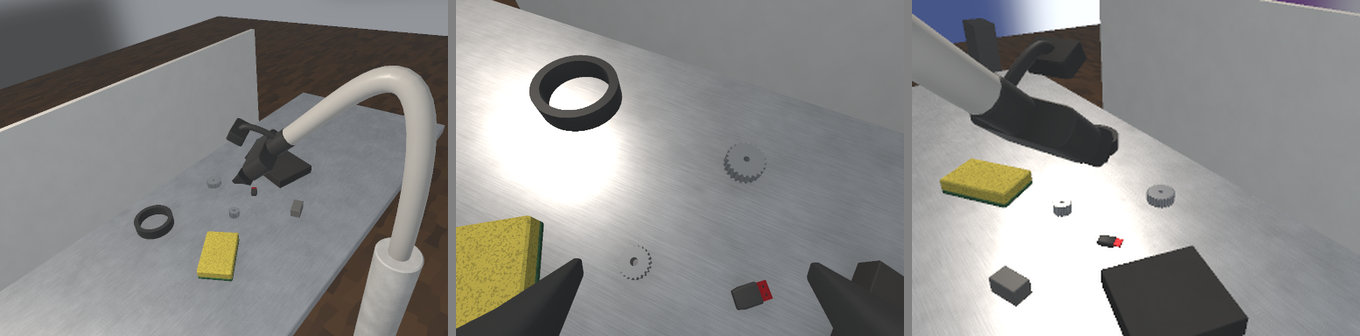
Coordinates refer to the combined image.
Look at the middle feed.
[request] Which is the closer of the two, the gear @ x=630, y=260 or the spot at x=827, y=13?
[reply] The gear @ x=630, y=260
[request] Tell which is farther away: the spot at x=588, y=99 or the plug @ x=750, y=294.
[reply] The spot at x=588, y=99
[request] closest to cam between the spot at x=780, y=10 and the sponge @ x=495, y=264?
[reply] The sponge @ x=495, y=264
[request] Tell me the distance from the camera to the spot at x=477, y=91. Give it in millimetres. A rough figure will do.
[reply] 276 millimetres
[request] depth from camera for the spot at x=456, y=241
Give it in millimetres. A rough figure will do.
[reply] 177 millimetres
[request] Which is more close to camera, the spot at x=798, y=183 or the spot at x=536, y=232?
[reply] The spot at x=536, y=232
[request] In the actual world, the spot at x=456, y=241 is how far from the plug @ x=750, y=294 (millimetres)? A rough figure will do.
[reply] 234 millimetres
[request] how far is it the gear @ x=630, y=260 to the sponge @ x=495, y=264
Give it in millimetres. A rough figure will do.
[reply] 99 millimetres
